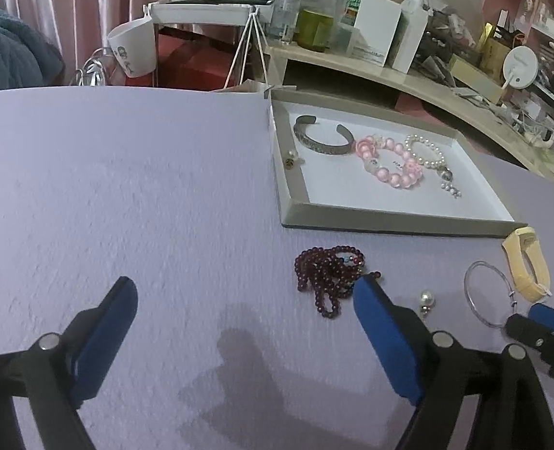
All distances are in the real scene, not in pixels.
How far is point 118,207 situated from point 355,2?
2.488 feet

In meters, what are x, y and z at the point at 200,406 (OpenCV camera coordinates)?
(-0.036, 0.093, 0.126)

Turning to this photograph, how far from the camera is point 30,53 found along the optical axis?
0.57 meters

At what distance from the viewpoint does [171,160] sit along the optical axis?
9.56 inches

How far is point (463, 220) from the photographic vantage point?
0.23 meters

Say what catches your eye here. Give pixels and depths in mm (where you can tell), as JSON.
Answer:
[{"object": "cluttered shelf desk", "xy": [393, 46], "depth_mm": 675}, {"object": "dark red bead strand", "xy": [328, 276]}, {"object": "small earring", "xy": [290, 160]}, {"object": "white cup", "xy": [132, 49], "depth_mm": 429}, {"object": "dark cuff bangle", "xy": [323, 138]}, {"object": "small stand", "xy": [199, 12], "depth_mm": 450}]

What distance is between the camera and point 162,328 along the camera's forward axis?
149 mm

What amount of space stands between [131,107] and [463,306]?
38.5cm

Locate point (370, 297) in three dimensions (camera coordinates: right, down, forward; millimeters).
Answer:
(34, 26, 102)

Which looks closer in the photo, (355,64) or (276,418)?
(276,418)

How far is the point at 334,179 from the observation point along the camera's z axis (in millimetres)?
269

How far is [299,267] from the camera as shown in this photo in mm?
194

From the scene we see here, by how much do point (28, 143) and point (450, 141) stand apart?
552 millimetres

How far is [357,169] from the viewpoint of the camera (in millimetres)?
286

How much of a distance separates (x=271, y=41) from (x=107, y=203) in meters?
0.57

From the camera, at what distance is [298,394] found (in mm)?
141

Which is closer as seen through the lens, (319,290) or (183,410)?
(183,410)

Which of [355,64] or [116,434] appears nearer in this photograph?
[116,434]
